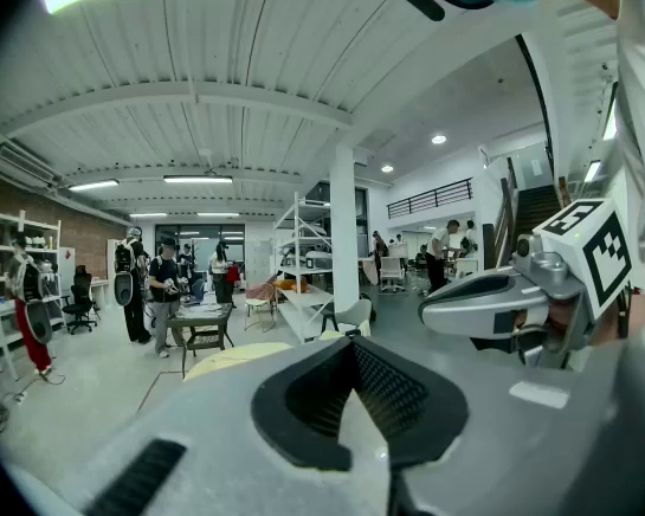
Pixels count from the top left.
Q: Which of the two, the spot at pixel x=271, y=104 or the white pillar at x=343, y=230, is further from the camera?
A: white pillar at x=343, y=230
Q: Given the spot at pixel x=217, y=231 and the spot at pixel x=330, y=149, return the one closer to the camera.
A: spot at pixel x=330, y=149
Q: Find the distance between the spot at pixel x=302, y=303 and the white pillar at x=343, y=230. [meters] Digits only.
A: 1.08
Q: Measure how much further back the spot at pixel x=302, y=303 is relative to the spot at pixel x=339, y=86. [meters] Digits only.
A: 0.88
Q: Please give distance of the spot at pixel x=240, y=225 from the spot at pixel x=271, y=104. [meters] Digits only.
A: 4.93
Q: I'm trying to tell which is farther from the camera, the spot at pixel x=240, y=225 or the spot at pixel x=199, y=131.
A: spot at pixel x=240, y=225
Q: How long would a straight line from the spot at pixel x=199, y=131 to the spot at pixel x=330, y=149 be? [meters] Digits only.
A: 1.88
